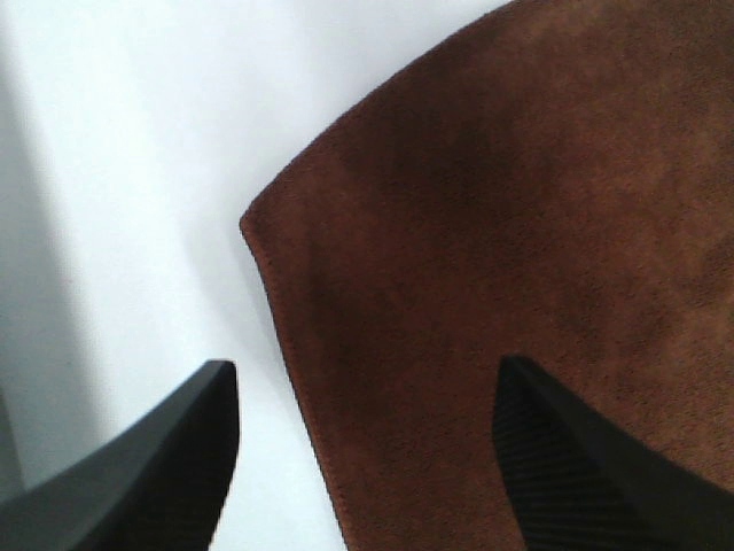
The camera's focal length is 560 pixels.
[INFO] sensor-to-spot at x=470, y=119 distance: 8.7 inches
[INFO] lens-to-spot at x=669, y=385 distance: 8.5 inches
[INFO] the spot at x=221, y=96 camera range: 8.9 inches
[INFO] depth at the spot at x=385, y=335: 8.7 inches
[INFO] range to the spot at x=670, y=340: 8.5 inches
[INFO] depth reading for the spot at x=470, y=313: 8.7 inches
[INFO] the spot at x=718, y=403 depth value: 8.5 inches
